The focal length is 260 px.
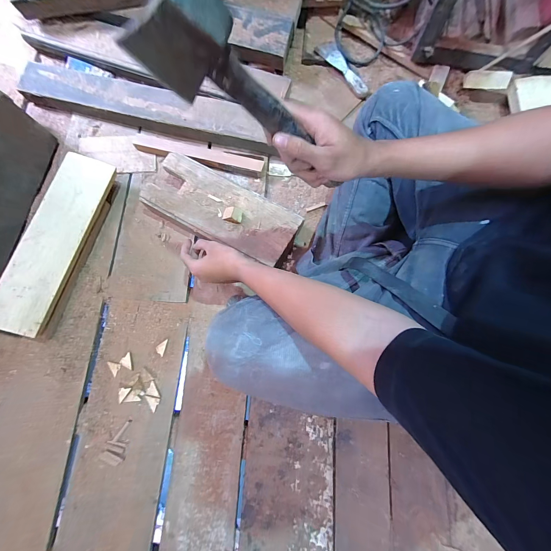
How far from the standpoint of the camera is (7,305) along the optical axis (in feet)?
1.69

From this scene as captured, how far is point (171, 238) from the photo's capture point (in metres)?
0.62

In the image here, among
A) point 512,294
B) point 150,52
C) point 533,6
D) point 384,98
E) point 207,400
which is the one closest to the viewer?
point 150,52

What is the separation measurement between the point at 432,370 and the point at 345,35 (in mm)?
970

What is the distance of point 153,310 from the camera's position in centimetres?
58.7

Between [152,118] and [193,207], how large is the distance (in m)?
0.28

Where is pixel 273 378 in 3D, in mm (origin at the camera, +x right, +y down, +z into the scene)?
(-2, 129, 328)

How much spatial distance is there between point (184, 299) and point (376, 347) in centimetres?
46.6

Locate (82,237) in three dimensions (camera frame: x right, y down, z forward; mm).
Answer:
(-419, -83, 567)

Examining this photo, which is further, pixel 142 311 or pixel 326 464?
pixel 142 311

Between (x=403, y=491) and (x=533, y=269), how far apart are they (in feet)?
1.65

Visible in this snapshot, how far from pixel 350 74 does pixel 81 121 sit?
74.4cm

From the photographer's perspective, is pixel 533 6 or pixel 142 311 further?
pixel 533 6

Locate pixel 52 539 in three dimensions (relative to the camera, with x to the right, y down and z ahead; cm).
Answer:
(-42.9, 50.8, 50.1)

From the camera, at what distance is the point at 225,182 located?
1.931ft

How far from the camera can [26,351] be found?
566mm

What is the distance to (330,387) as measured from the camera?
325 millimetres

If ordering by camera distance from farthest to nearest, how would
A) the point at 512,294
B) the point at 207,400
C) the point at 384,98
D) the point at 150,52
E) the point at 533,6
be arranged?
1. the point at 533,6
2. the point at 207,400
3. the point at 384,98
4. the point at 512,294
5. the point at 150,52

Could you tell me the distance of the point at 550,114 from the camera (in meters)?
0.27

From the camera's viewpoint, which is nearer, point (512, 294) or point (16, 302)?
point (512, 294)

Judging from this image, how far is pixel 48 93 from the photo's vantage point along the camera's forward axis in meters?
0.67

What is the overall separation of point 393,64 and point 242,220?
26.97 inches

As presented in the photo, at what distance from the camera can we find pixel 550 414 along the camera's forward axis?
0.16 metres
